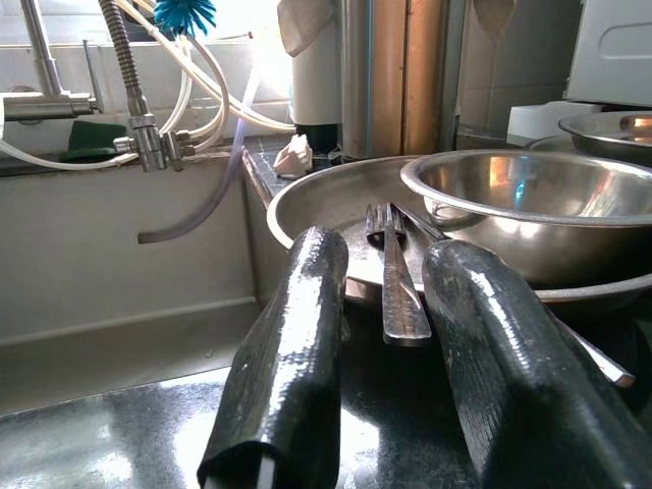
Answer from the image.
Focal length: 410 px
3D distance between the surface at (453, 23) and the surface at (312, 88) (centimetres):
15.4
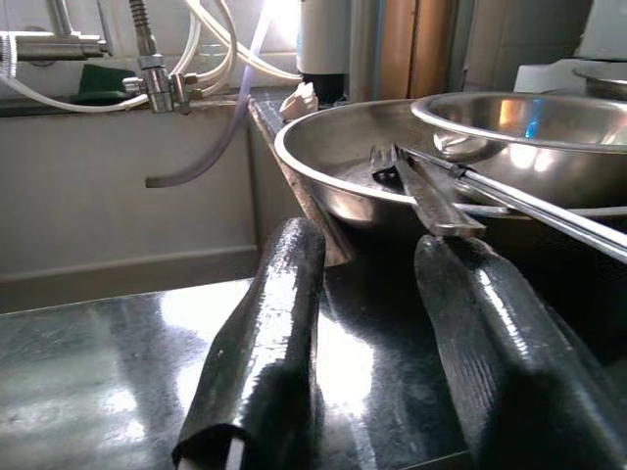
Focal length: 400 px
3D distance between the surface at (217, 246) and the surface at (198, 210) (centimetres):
6.2
